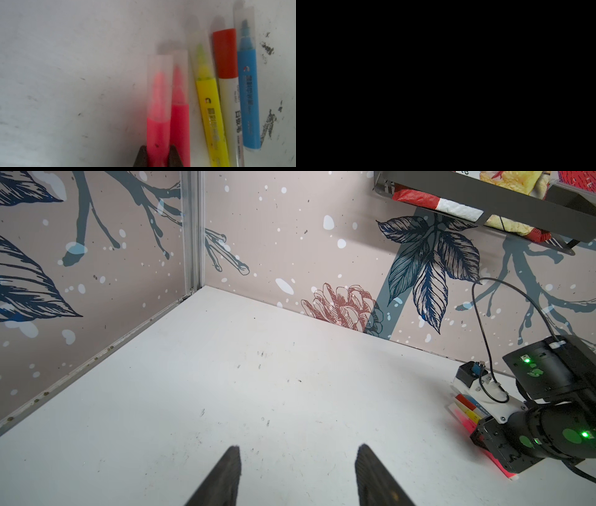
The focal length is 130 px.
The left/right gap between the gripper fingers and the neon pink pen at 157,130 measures 0.1 cm to the right.
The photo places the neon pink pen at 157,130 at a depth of 7.9 cm.
